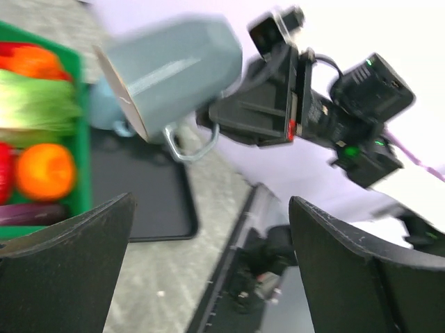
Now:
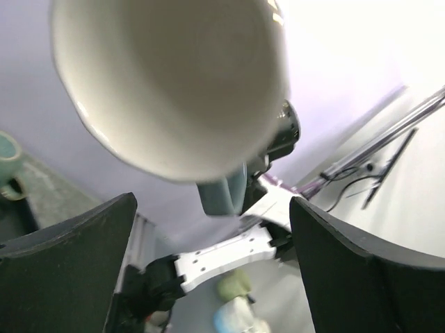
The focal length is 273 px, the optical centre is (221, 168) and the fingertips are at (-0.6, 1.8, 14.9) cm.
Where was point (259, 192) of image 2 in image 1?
[390, 161]
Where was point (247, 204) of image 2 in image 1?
[372, 174]
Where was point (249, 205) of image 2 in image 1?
[376, 178]
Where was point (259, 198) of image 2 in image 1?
[391, 172]
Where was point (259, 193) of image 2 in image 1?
[390, 163]
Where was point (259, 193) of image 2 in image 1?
[391, 162]
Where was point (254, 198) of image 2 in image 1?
[385, 167]
